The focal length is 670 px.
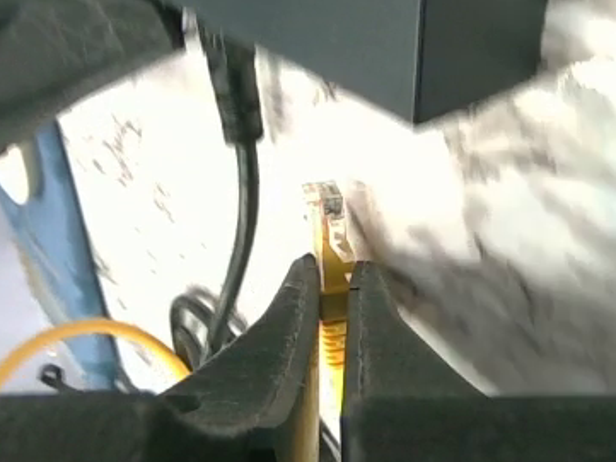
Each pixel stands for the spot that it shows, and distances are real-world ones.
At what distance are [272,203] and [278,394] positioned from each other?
11.2 centimetres

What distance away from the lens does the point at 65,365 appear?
0.574m

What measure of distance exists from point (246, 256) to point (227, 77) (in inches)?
2.20

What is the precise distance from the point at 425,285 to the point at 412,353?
51 millimetres

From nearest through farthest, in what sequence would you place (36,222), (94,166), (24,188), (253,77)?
(253,77), (94,166), (24,188), (36,222)

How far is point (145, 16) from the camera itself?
5.83 inches

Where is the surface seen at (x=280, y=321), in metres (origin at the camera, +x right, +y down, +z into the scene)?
(-0.004, 0.014, 0.106)

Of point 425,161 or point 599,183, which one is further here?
point 425,161

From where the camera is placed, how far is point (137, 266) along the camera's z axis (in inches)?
13.24

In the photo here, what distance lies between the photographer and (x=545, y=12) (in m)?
0.090

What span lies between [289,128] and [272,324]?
0.069 m

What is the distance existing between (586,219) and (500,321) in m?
0.032

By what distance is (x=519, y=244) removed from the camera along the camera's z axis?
0.112 meters

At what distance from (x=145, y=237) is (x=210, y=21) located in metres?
0.195

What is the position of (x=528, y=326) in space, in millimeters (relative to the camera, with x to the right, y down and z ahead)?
(39, 17, 118)

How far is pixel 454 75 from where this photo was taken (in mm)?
84

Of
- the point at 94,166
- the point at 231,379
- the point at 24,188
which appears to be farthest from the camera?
the point at 24,188

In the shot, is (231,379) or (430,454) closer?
(430,454)

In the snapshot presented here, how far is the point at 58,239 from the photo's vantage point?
1.415 ft

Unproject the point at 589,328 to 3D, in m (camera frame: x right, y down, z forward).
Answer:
(0.046, 0.016, 0.106)

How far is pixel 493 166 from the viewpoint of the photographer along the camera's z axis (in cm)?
11.0

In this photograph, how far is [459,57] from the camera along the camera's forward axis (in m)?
0.083

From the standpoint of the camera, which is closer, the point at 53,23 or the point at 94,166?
the point at 53,23
